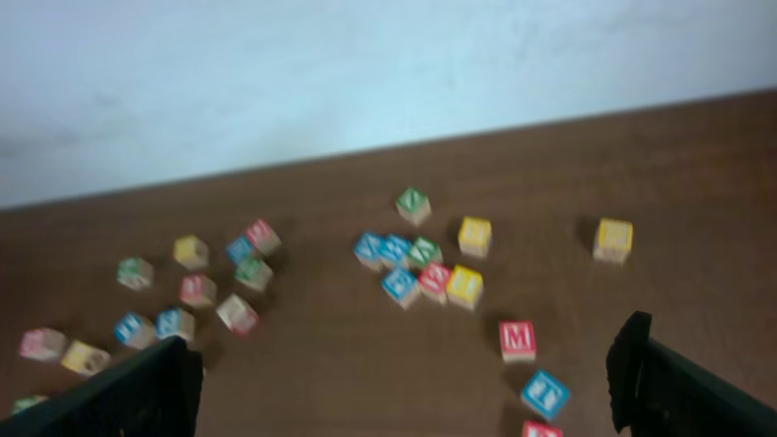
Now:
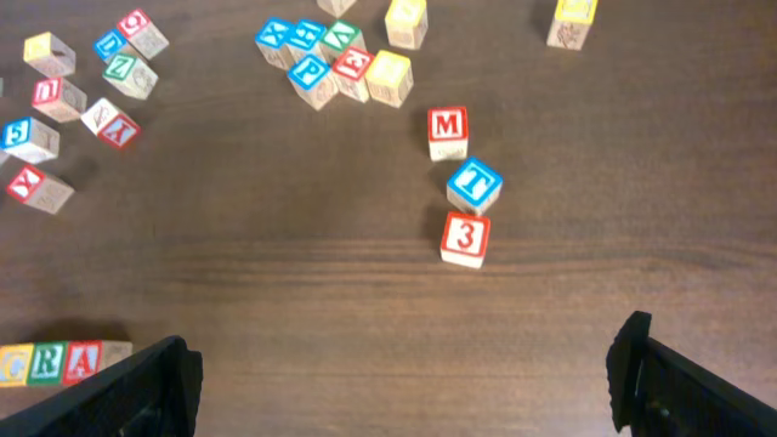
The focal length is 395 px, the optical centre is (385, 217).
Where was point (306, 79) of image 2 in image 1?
[397, 288]
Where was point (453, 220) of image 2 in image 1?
[530, 429]
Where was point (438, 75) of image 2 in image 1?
[503, 282]
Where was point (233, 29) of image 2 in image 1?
[332, 232]
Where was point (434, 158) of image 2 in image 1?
[506, 360]
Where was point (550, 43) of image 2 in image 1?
[597, 255]
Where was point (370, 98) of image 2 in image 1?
[448, 300]
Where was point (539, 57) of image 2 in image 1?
[588, 268]
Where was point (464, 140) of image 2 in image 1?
[532, 351]
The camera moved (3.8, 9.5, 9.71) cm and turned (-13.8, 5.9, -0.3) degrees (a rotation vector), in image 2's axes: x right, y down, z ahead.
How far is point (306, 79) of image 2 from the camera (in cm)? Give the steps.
Same point in image 1: (397, 288)
Lens distortion: small
With the camera's turn undone = (397, 288) rotated by (13.8, -5.9, 0.3) degrees = (356, 192)
Parallax in y = 192 − 79 = 113 px
Pixels from centre = 192 − 217 = -25 px
Depth = (focal length × move down − pixels from centre × move ahead) / parallax = (395 × 9.5 − (-25) × 9.71) / 113 = (3752.5 − (-242.75)) / 113 = 3995.25 / 113 = 35.4 cm
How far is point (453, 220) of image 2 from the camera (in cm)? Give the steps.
Same point in image 1: (530, 429)
Lens distortion: small
With the camera's turn undone = (530, 429) rotated by (13.8, -5.9, 0.3) degrees = (474, 315)
Parallax in y = 315 − 220 = 95 px
Pixels from centre = 315 − 217 = 98 px
Depth = (focal length × move down − pixels from centre × move ahead) / parallax = (395 × 9.5 − 98 × 9.71) / 95 = (3752.5 − 951.58) / 95 = 2800.92 / 95 = 29.5 cm
